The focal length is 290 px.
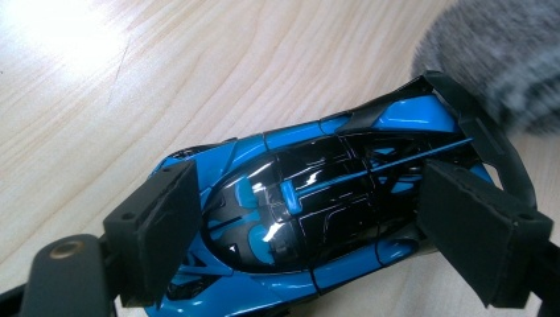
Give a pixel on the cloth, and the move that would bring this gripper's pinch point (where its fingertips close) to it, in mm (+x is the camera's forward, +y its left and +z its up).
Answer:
[502, 60], offset (1, -80, 47)

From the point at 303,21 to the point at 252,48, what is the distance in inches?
1.50

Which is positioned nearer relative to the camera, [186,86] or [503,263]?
[503,263]

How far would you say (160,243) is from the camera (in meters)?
0.07

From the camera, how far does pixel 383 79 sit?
0.532 feet

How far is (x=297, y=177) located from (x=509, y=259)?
5.9 centimetres

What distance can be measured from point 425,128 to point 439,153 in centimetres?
1.3

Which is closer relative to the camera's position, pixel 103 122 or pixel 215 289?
pixel 215 289

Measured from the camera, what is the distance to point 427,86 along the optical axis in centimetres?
12.3

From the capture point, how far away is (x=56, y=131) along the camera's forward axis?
0.14m

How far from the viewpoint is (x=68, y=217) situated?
0.12m

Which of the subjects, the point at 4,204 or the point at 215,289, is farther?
the point at 4,204

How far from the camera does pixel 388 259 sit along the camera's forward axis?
3.94 inches

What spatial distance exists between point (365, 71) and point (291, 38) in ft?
0.16

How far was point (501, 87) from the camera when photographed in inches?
4.50

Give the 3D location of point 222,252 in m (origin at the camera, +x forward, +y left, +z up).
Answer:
(0.097, 0.020, -0.032)

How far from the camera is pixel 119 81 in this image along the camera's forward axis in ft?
0.49

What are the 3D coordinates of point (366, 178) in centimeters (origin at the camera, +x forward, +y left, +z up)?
(9.9, -3.0, -0.7)
